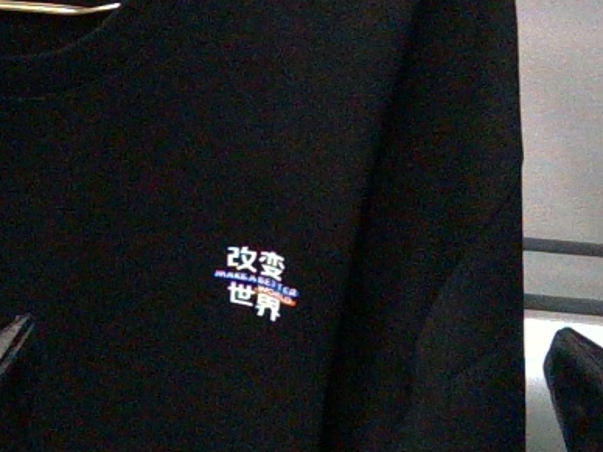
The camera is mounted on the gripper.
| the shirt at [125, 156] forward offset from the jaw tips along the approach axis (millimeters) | 175 |
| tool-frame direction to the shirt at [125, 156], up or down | down |
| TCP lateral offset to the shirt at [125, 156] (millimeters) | left: 58 |
